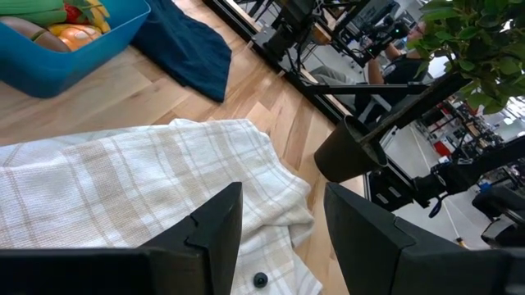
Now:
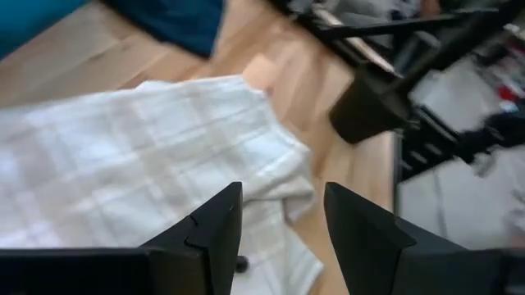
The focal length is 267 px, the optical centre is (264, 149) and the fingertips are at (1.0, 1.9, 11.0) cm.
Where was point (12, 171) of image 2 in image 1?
[90, 186]
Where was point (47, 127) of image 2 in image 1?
[116, 151]
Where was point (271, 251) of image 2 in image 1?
[284, 269]
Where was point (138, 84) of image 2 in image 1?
[170, 121]
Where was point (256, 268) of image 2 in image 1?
[273, 283]
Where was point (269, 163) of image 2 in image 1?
[277, 194]
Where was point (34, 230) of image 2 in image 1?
[108, 237]
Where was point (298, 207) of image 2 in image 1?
[300, 234]
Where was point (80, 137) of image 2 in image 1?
[139, 162]
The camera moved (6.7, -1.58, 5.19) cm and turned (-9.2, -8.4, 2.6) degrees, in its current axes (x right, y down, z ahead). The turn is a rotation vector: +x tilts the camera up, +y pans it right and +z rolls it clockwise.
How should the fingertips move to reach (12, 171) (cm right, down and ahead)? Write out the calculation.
In image 1: (90, 186)
Lens distortion: small
Corrected for the turn = (90, 186) rotated by (9.2, 8.4, -2.6) degrees = (143, 148)
Shift in x = 143 - 12 = 131 px
Pixels from centre = 143 - 264 = -121 px
Depth = (focal length * move right - pixels from centre * move ahead) / shift = (267 * 6.7 - (-121) * 5.19) / 131 = (1788.9 - (-627.99)) / 131 = 2416.89 / 131 = 18.4 cm
Right of the camera ≈ -17.6 cm
Down from the camera ≈ 1.5 cm
From the fingertips = (right, down, depth) - fingertips = (-17.6, 1.5, 18.4) - (1.0, 1.9, 11.0) = (-18.6, -0.4, 7.4) cm
Between the fingers? no
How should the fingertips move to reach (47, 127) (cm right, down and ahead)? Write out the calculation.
In image 1: (116, 151)
Lens distortion: small
Corrected for the turn = (116, 151) rotated by (9.2, 8.4, -2.6) degrees = (162, 115)
Shift in x = 162 - 47 = 115 px
Pixels from centre = 162 - 264 = -102 px
Depth = (focal length * move right - pixels from centre * move ahead) / shift = (267 * 6.7 - (-102) * 5.19) / 115 = (1788.9 - (-529.38)) / 115 = 2318.28 / 115 = 20.2 cm
Right of the camera ≈ -16.6 cm
Down from the camera ≈ -1.7 cm
From the fingertips = (right, down, depth) - fingertips = (-16.6, -1.7, 20.2) - (1.0, 1.9, 11.0) = (-17.6, -3.6, 9.2) cm
Between the fingers? no
